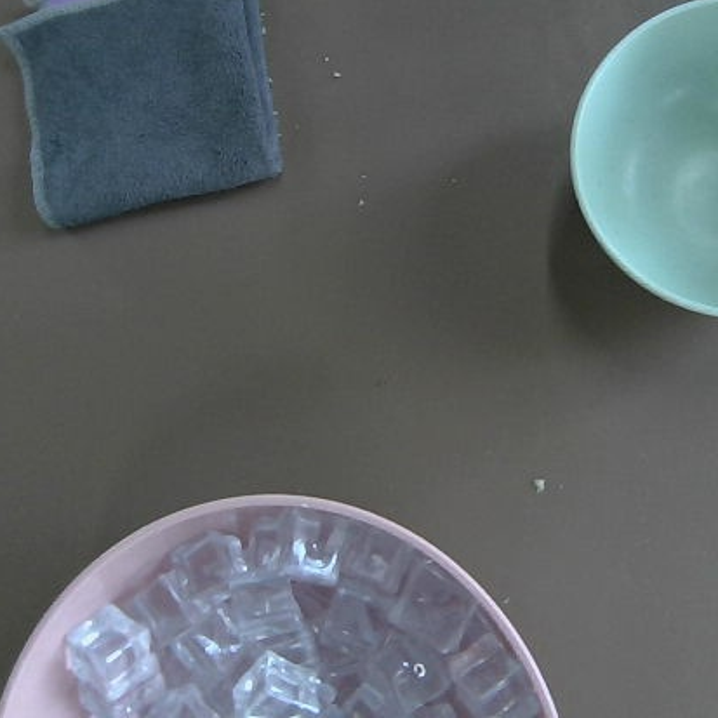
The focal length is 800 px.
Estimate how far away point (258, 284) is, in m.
0.389
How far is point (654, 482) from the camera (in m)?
0.353
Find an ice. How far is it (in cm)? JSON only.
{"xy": [433, 609], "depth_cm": 28.0}
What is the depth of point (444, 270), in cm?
38.0
